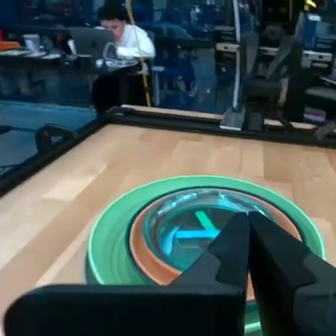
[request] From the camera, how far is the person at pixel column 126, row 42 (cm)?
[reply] 228 centimeters.
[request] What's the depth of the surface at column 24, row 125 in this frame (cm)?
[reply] 311 centimeters.
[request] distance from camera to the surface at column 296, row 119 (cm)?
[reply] 102 centimeters.
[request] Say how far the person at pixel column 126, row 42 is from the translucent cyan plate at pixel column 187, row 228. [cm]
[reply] 219 centimeters.
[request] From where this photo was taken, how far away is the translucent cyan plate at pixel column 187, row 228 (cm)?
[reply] 35 centimeters.
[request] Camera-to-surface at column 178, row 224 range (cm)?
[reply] 35 centimeters.
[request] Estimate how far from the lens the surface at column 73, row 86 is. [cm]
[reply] 351 centimeters.
